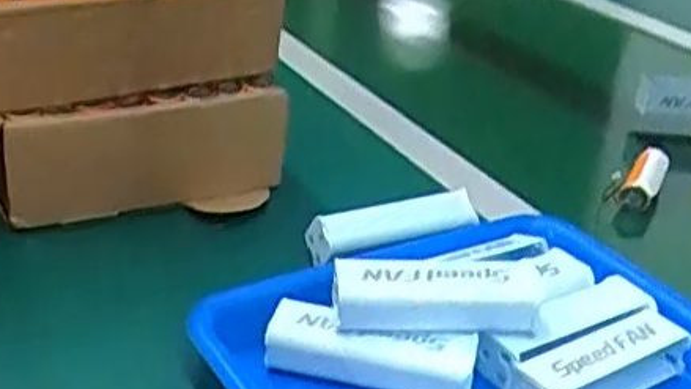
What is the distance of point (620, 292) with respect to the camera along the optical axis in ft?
1.612

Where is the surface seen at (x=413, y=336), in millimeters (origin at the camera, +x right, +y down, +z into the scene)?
(33, 68, 442)

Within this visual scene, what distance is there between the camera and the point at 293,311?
448 millimetres

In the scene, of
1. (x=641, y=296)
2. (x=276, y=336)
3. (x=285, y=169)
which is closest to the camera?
(x=276, y=336)

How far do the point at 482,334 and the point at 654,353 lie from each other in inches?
3.39

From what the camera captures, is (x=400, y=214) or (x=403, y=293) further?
(x=400, y=214)

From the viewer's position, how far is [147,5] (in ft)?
1.655

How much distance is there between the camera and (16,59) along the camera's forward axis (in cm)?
52.4

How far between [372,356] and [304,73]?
0.228m

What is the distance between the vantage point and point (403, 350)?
0.441 metres

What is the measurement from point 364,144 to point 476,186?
11.2 cm

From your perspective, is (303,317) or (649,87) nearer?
(303,317)

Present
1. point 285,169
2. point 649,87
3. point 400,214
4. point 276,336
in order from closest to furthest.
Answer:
point 276,336 < point 400,214 < point 285,169 < point 649,87

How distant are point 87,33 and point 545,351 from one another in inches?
11.68

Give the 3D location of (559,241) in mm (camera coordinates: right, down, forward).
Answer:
(126, 28, 537)

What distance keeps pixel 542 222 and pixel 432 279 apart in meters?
0.125

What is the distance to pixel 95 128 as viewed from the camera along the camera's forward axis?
20.96 inches

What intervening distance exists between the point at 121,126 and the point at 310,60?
0.448ft

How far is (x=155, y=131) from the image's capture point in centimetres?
56.1

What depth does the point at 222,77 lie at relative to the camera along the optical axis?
0.582 meters

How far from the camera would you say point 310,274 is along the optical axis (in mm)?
485

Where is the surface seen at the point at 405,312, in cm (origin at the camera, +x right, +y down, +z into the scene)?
(2.9, 5.7, 44.2)

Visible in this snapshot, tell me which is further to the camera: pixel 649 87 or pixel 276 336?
pixel 649 87
